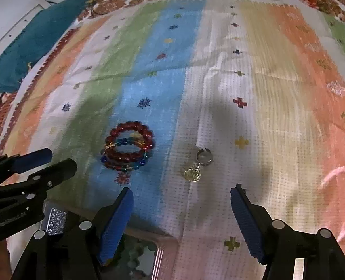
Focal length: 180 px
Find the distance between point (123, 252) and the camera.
Close to 0.17 meters.
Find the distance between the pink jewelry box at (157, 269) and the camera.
Close to 0.10 meters.
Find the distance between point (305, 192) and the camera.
Close to 0.15 meters.
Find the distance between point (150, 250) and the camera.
Close to 0.16 meters.
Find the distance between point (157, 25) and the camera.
Close to 0.37 meters.
